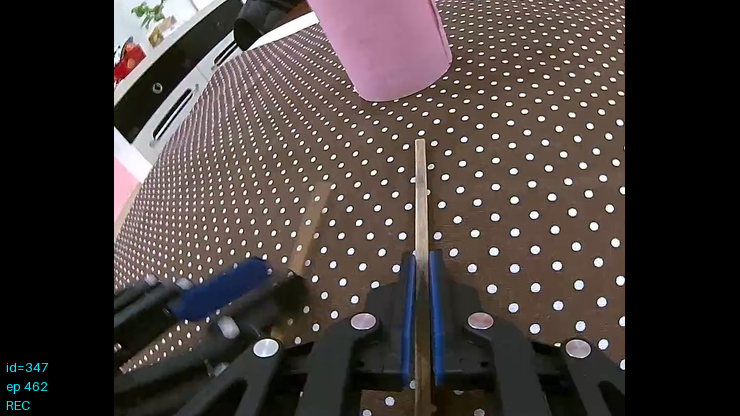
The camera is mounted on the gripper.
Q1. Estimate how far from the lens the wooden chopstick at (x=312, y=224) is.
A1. The estimated depth of the wooden chopstick at (x=312, y=224) from the camera is 177 mm.

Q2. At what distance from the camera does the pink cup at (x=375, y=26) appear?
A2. From where the picture was taken, the pink cup at (x=375, y=26) is about 167 mm away.

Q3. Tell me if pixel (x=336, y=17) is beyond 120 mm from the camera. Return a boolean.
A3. true

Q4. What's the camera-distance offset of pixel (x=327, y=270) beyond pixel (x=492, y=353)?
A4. Behind pixel (x=492, y=353), at a greater camera distance, sits pixel (x=327, y=270), by 88 mm.

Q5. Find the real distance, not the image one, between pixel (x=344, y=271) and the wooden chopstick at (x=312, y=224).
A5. The distance of pixel (x=344, y=271) from the wooden chopstick at (x=312, y=224) is about 40 mm.

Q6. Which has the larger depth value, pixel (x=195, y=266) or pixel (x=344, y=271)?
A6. Measured from the camera, the farther of pixel (x=195, y=266) and pixel (x=344, y=271) is pixel (x=195, y=266).

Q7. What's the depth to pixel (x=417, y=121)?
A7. As far as I can tell, pixel (x=417, y=121) is 185 mm from the camera.

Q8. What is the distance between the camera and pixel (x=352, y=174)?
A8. The camera sees pixel (x=352, y=174) at a depth of 185 mm.

